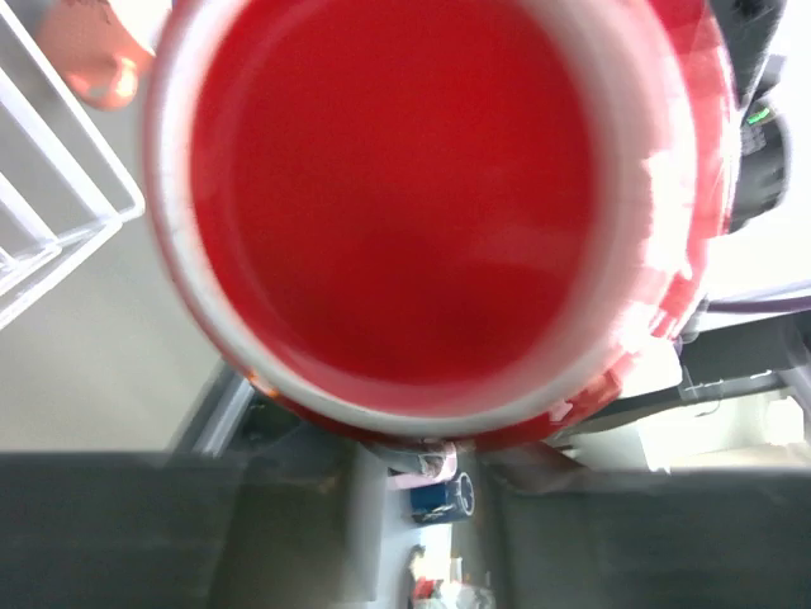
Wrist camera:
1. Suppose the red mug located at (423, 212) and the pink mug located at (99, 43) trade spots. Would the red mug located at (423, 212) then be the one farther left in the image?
yes
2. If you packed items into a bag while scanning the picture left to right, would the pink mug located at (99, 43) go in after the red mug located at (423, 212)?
no
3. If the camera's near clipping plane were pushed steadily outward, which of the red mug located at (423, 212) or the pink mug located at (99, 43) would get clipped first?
the red mug
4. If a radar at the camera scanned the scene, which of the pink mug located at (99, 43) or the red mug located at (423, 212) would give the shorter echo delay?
the red mug
